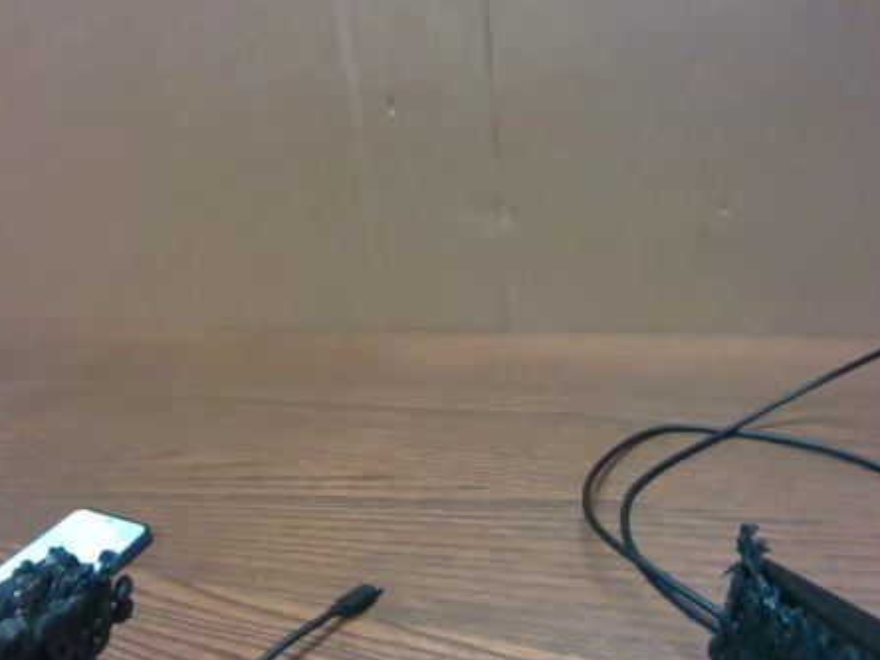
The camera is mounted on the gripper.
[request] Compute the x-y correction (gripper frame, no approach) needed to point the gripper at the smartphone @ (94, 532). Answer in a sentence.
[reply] Aligning the claw with the smartphone @ (94, 532) in the end effector's frame takes 0.221m to the left and 0.216m down.
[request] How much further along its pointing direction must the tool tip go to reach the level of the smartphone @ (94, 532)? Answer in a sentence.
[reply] Along where the gripper points, the separation between its tips and the smartphone @ (94, 532) is 0.268m.
